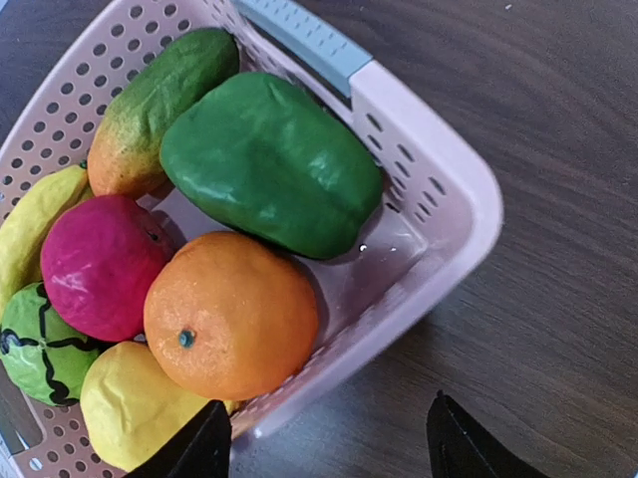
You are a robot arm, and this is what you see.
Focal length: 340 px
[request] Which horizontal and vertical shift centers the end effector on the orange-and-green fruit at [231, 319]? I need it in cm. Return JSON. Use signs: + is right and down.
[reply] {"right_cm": -3.3, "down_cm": -1.8}
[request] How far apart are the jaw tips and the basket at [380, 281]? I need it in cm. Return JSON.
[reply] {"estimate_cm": 8.4}
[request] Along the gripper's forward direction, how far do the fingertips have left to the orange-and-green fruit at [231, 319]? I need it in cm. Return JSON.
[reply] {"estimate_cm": 2.6}
